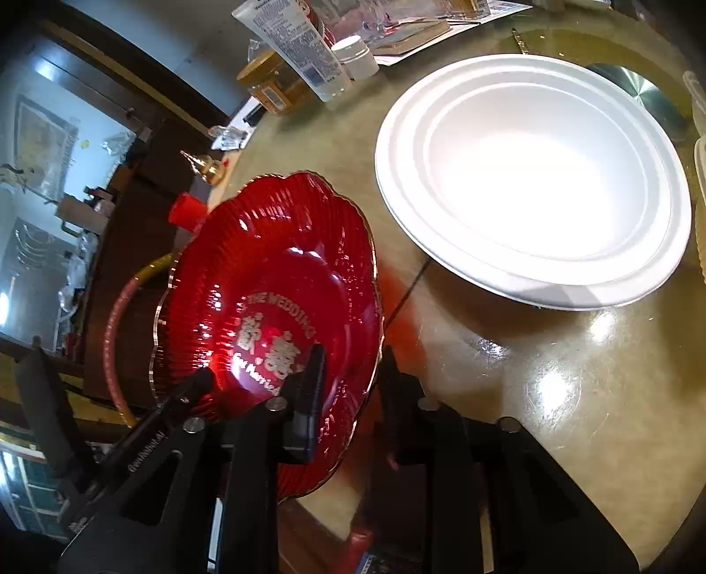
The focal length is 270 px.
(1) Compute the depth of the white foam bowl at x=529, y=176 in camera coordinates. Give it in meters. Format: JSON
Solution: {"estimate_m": 0.112}
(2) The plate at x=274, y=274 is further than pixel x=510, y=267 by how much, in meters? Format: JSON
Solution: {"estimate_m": 0.118}
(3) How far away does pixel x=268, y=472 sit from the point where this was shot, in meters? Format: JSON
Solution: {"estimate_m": 0.053}
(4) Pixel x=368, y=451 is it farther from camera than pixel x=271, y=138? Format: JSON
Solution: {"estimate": false}
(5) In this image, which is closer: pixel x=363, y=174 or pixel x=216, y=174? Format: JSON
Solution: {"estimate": "pixel x=363, y=174"}
